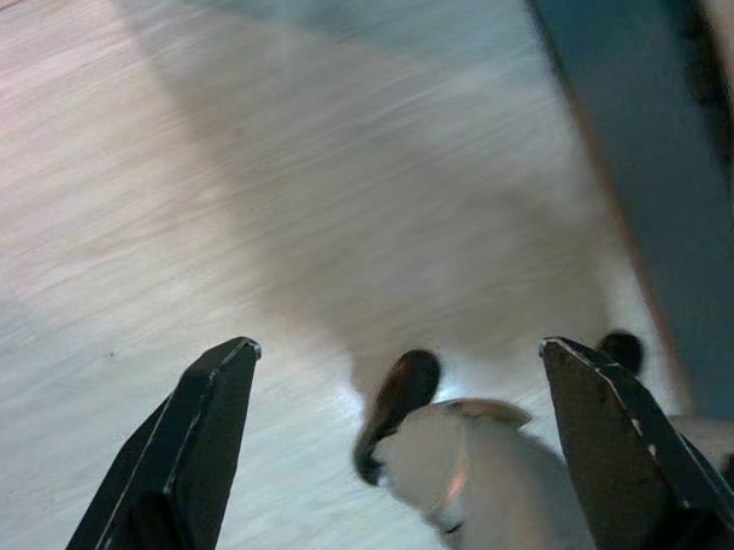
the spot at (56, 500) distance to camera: 61.6 cm
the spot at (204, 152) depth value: 65.8 cm
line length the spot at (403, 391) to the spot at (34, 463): 47.4 cm
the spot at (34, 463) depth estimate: 61.7 cm
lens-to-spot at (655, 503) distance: 6.9 cm
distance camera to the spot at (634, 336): 68.0 cm
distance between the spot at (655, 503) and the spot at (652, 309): 71.6 cm
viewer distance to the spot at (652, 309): 68.9 cm
